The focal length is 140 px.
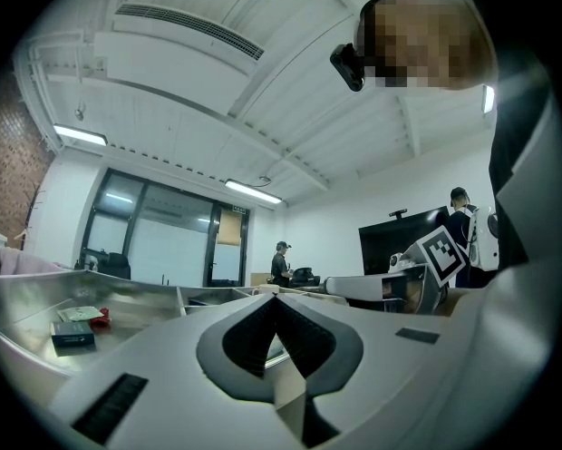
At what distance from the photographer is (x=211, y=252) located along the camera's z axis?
9.176 feet

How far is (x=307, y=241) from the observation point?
3.178m

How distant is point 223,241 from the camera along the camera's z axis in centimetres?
304.7

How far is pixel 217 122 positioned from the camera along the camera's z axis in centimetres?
131.3

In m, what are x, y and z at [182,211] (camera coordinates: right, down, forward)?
(-2.091, -0.276, 2.523)

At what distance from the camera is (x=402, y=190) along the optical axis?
2.007 m

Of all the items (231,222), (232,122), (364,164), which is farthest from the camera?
(231,222)

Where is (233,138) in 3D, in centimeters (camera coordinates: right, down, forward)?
(-70.0, -128.7, 175.9)

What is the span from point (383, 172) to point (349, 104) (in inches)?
64.60

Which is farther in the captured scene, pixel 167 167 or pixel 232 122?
pixel 167 167

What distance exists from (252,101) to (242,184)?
129.9 cm

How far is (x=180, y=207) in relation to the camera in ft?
8.220

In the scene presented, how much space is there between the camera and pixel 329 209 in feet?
9.840

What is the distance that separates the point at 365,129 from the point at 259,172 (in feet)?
6.610

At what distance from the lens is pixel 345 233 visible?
2.615 m

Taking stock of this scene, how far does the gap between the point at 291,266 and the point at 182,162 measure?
10.770 feet

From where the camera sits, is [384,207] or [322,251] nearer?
[384,207]

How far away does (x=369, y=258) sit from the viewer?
1946mm

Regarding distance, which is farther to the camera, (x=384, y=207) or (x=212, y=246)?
(x=212, y=246)

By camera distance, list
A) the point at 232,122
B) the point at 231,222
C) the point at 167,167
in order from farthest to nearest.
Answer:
1. the point at 231,222
2. the point at 167,167
3. the point at 232,122

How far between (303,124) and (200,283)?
3.417 meters

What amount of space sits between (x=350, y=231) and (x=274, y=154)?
79.20 inches

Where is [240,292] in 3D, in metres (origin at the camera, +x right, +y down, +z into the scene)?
(-0.139, 0.237, 0.438)
